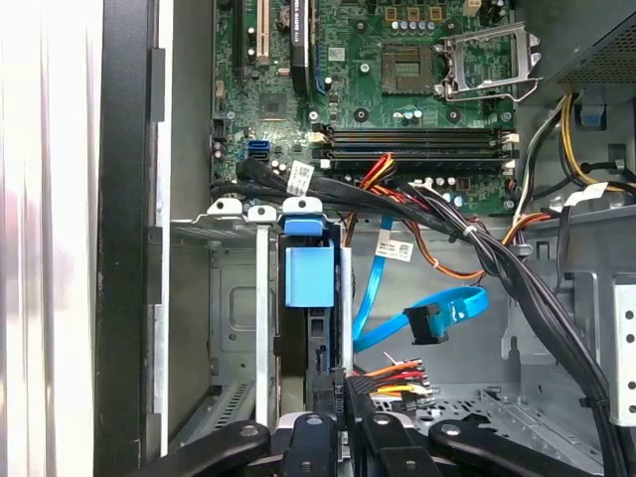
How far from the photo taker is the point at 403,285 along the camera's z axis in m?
0.33

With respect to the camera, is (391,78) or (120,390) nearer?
(120,390)

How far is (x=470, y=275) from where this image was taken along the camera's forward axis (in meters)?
0.31

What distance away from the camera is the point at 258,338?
0.17 metres

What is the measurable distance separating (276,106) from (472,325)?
24.2 cm

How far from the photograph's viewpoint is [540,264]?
0.28 m

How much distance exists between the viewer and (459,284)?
12.63 inches

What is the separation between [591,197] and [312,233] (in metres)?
0.18

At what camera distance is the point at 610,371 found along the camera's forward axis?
0.564ft

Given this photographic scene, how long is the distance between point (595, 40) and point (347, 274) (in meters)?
0.21

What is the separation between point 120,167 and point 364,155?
19.1 cm

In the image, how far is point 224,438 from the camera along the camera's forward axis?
10.0cm

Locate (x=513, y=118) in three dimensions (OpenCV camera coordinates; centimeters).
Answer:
(16.2, -10.2, 32.2)

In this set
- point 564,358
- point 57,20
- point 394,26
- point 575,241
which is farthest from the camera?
point 57,20

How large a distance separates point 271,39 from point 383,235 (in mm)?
186

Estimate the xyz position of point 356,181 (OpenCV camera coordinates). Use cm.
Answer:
(3.0, -4.6, 29.5)

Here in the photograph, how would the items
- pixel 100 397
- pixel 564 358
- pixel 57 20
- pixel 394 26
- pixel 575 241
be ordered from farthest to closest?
pixel 57 20 → pixel 394 26 → pixel 575 241 → pixel 564 358 → pixel 100 397

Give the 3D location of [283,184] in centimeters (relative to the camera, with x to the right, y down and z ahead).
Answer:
(-2.0, -3.7, 24.9)

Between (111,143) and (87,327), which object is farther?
(87,327)

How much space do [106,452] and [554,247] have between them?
278 mm

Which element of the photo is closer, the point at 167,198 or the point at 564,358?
the point at 167,198

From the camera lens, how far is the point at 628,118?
12.97 inches

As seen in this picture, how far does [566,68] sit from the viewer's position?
0.27 m
